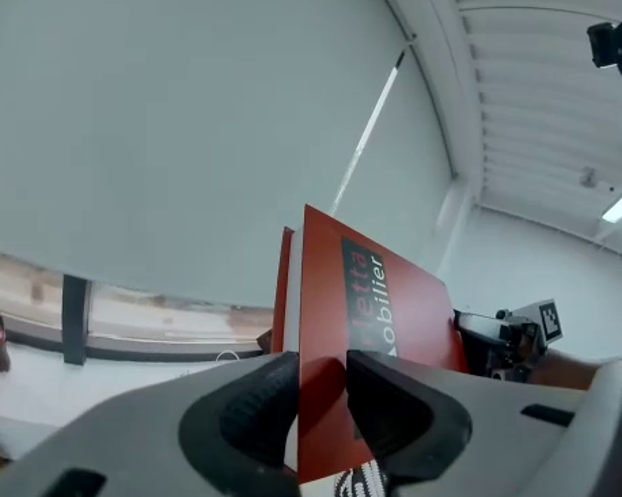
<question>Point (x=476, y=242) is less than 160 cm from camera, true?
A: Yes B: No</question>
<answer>B</answer>
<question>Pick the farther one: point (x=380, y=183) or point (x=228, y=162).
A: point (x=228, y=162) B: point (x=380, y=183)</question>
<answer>B</answer>
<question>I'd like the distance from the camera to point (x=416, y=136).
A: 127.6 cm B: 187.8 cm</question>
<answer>A</answer>
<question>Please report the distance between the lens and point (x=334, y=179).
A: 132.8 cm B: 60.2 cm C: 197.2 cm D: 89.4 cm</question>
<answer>D</answer>
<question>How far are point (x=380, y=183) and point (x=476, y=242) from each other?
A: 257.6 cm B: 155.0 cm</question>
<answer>A</answer>
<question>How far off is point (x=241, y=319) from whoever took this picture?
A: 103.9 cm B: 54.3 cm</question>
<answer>A</answer>
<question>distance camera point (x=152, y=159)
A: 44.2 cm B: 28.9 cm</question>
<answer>A</answer>
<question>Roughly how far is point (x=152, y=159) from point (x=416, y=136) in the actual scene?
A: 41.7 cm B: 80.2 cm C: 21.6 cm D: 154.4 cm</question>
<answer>D</answer>
